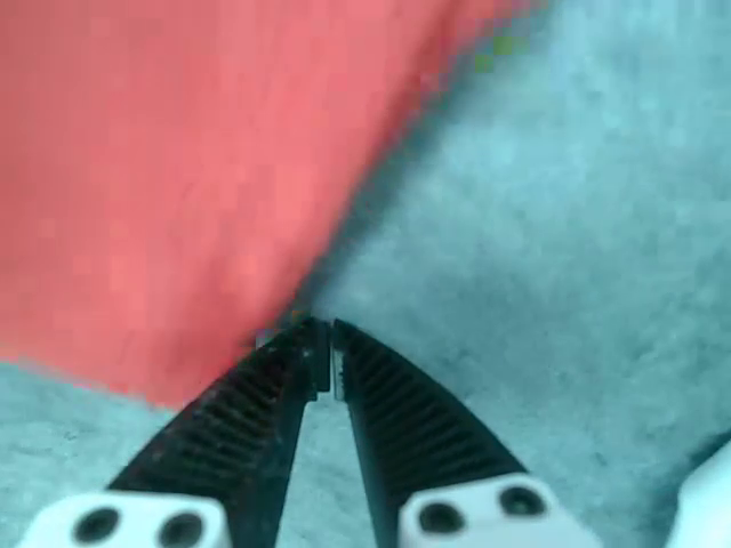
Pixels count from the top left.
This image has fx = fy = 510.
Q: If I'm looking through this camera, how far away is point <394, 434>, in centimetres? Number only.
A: 9.5
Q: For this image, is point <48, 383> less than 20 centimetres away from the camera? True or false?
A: True.
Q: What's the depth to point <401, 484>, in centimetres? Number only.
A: 8.4
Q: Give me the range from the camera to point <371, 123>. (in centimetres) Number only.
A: 10.6
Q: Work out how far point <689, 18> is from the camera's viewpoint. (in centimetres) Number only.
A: 9.7
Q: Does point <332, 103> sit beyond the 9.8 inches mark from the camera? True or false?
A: False.
